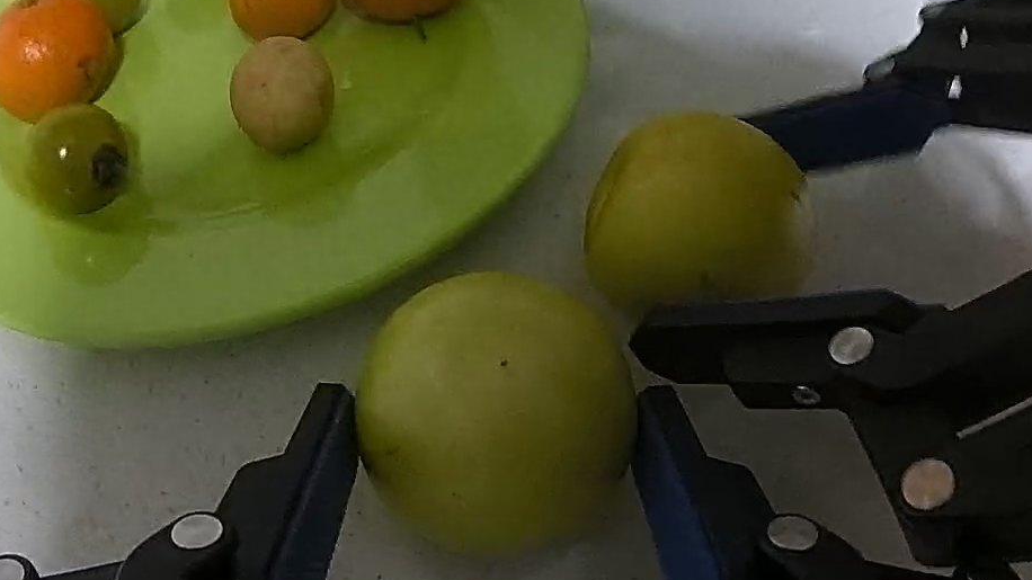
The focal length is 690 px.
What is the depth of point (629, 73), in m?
0.21
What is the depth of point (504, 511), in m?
0.10
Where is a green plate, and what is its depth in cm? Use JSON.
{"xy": [222, 235], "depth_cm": 15.0}
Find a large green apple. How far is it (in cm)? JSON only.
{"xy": [498, 387], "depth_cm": 9.8}
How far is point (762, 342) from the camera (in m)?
0.11
